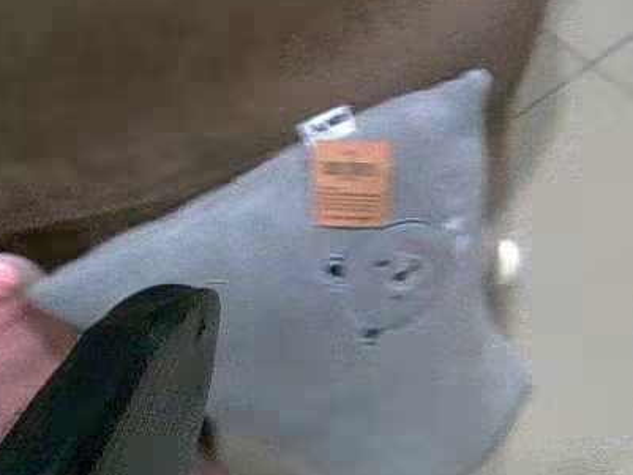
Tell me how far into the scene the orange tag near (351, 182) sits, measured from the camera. Approximately 0.358 m
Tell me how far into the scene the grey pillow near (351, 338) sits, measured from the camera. Approximately 0.388 m
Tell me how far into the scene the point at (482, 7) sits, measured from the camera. Approximately 0.467 m
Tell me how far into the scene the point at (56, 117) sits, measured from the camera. Approximately 0.413 m
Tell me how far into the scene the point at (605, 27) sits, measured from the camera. Approximately 0.904 m
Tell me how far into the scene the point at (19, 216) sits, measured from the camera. Approximately 0.411 m
